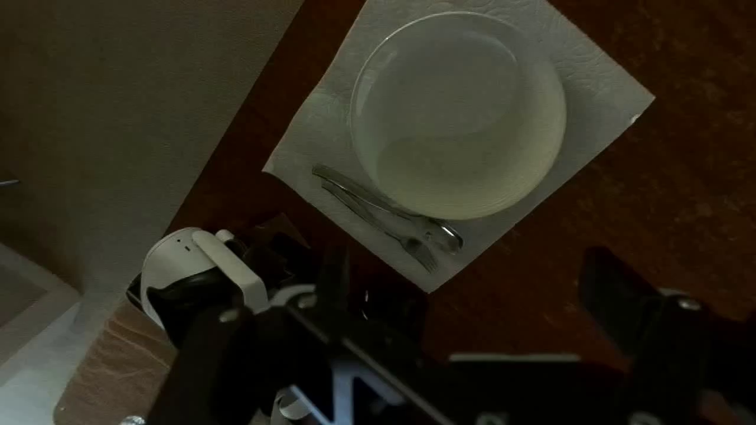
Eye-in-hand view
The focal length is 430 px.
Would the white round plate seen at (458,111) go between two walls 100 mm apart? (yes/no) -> No.
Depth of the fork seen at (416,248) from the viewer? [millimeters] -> ~558 mm.
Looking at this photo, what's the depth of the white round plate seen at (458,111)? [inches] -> ~18.2 in.
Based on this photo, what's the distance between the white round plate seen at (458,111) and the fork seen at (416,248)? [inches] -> ~7.3 in.
